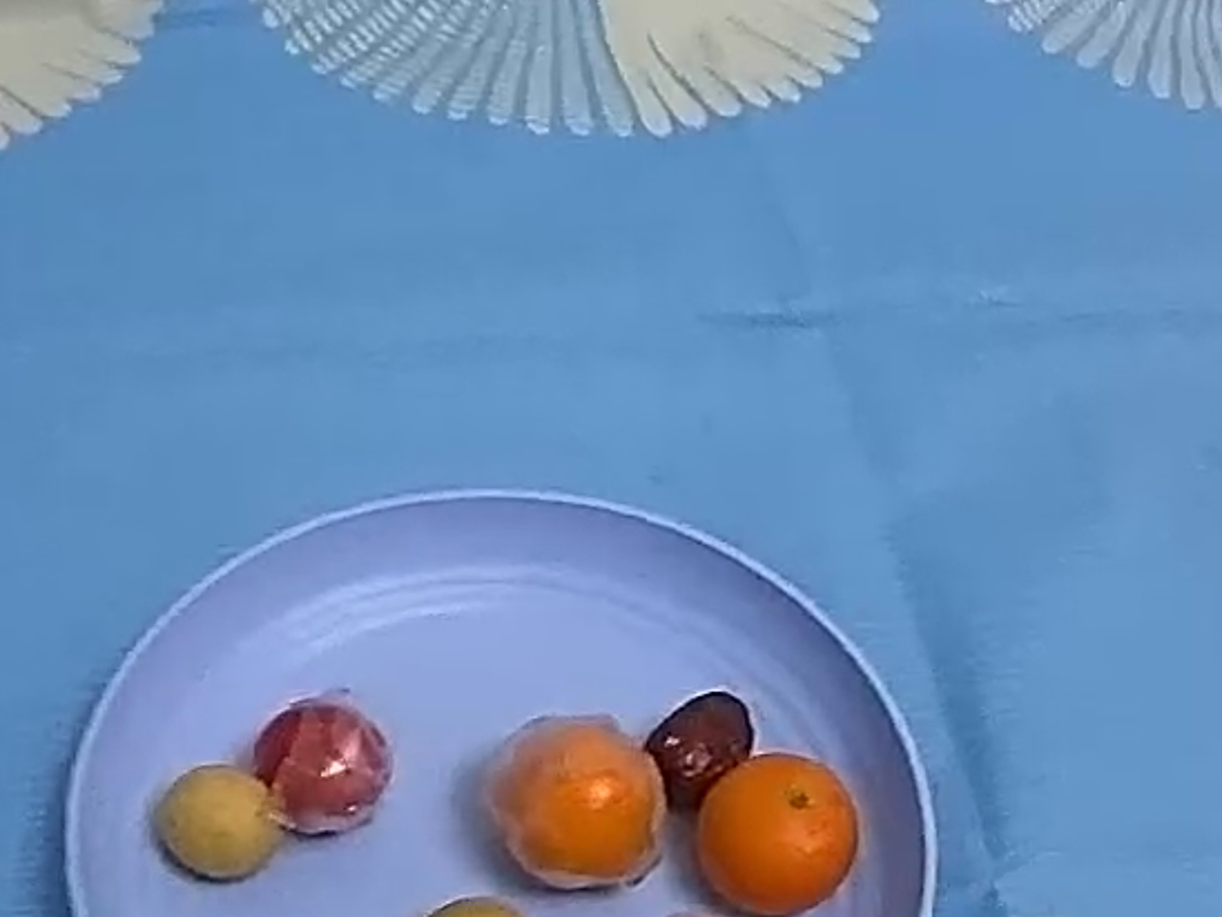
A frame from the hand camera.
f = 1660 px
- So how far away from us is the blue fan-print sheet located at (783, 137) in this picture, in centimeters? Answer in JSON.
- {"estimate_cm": 60.1}
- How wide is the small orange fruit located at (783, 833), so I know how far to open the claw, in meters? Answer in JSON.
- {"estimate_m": 0.039}
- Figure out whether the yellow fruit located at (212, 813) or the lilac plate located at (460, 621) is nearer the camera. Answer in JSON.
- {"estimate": "yellow fruit"}
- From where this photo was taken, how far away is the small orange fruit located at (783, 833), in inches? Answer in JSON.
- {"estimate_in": 14.5}
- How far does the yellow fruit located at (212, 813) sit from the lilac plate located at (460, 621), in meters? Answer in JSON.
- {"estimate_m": 0.091}
